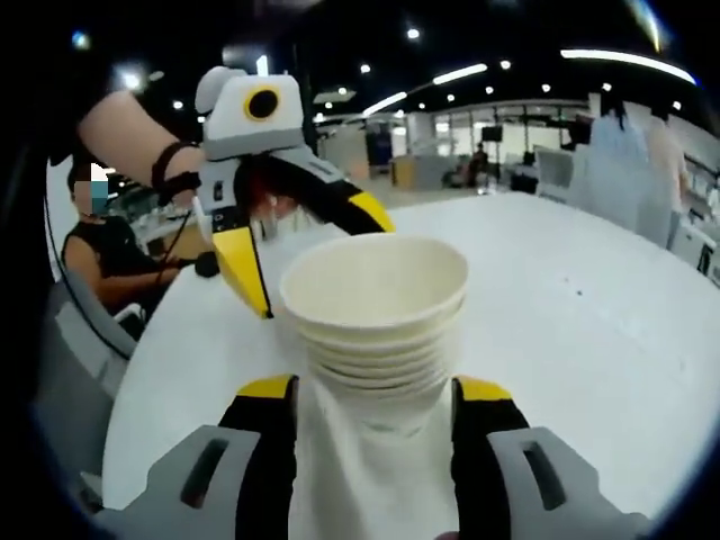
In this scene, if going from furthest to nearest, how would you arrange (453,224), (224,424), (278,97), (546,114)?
1. (546,114)
2. (453,224)
3. (278,97)
4. (224,424)

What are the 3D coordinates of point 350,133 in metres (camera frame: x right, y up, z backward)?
(-0.554, 3.565, -5.293)

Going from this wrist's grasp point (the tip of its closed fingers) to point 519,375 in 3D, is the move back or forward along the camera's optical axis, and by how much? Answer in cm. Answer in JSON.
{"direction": "forward", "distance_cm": 2.6}

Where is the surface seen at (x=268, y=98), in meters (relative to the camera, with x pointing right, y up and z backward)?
(-0.072, 0.122, -0.121)

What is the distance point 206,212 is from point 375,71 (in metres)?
5.205

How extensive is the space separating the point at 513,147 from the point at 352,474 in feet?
19.428

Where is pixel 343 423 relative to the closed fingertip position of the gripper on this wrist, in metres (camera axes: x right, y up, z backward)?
(-0.031, -0.049, -0.014)

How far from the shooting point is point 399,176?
16.614 ft

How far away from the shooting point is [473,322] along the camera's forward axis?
0.220 meters

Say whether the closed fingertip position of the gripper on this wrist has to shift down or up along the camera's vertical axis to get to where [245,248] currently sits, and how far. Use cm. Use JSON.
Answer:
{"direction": "up", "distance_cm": 6.9}

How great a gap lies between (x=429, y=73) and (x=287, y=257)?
523.9 centimetres

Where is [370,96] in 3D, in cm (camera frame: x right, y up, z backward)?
(-4.0, 431.4, -462.8)

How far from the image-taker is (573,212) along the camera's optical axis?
0.578 metres

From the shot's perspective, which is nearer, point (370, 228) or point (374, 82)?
point (370, 228)

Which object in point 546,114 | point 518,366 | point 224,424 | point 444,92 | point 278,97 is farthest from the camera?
point 444,92

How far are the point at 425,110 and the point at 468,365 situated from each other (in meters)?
6.598

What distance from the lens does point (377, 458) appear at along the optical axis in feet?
0.382

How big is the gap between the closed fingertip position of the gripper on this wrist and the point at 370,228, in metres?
0.090

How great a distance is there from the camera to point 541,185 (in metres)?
1.483

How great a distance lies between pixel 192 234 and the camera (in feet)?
4.837

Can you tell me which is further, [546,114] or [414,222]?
[546,114]

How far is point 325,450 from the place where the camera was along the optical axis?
0.123 m

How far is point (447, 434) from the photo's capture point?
0.125 meters

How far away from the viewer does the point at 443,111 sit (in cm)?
487.3

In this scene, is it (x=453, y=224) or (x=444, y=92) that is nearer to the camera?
(x=453, y=224)

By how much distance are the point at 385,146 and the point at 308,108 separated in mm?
5585

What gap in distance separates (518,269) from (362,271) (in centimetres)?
29.0
